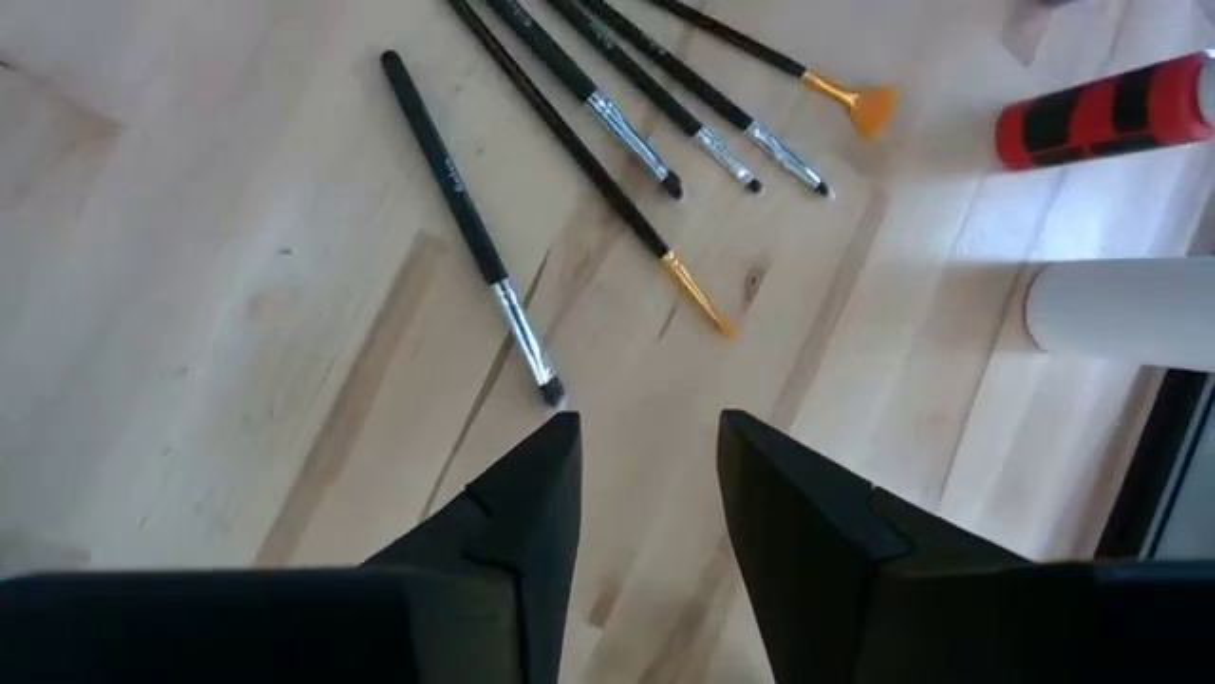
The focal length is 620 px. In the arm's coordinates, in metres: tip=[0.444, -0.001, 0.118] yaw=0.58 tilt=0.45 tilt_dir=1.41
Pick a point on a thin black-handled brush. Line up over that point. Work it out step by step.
Thin black-handled brush: pixel (479, 240)
Spot straight below the gripper: (527, 377)
Error right in the image ≈ -0.018 m
Error up in the image ≈ 0.049 m
Image right, in the arm's axes = (cos(yaw), sin(yaw)) = (cos(0.58), sin(0.58)) = (0.836, 0.548)
Image up, in the arm's axes = (-sin(yaw), cos(yaw)) = (-0.548, 0.836)
Move = error right · image right + error up · image up = -0.018 · (0.836, 0.548) + 0.049 · (-0.548, 0.836) = (-0.042, 0.031) m
Goal = tip + move = (0.444, -0.001) + (-0.042, 0.031) = (0.402, 0.030) m
Distance to move = √((-0.042)² + 0.031²) = 0.052 m
Already lined up (within 0.02 m)? 0.052 ≥ 0.02, so no
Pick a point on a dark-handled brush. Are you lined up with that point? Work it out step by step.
Dark-handled brush: pixel (600, 107)
Spot straight below the gripper: (527, 377)
Error right in the image ≈ 0.026 m
Error up in the image ≈ 0.099 m
Image right, in the arm's axes = (cos(yaw), sin(yaw)) = (cos(0.58), sin(0.58)) = (0.836, 0.548)
Image up, in the arm's axes = (-sin(yaw), cos(yaw)) = (-0.548, 0.836)
Move = error right · image right + error up · image up = 0.026 · (0.836, 0.548) + 0.099 · (-0.548, 0.836) = (-0.033, 0.097) m
Goal = tip + move = (0.444, -0.001) + (-0.033, 0.097) = (0.411, 0.096) m
Distance to move = √((-0.033)² + 0.097²) = 0.102 m
Lined up (within 0.02 m)? 0.102 ≥ 0.02, so no
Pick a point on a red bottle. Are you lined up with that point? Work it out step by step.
Red bottle: pixel (1141, 111)
Spot straight below the gripper: (527, 377)
Error right in the image ≈ 0.234 m
Error up in the image ≈ 0.105 m
Image right, in the arm's axes = (cos(yaw), sin(yaw)) = (cos(0.58), sin(0.58)) = (0.836, 0.548)
Image up, in the arm's axes = (-sin(yaw), cos(yaw)) = (-0.548, 0.836)
Move = error right · image right + error up · image up = 0.234 · (0.836, 0.548) + 0.105 · (-0.548, 0.836) = (0.138, 0.216) m
Goal = tip + move = (0.444, -0.001) + (0.138, 0.216) = (0.582, 0.215) m
Distance to move = √(0.138² + 0.216²) = 0.256 m
Lined up (within 0.02 m)? 0.256 ≥ 0.02, so no
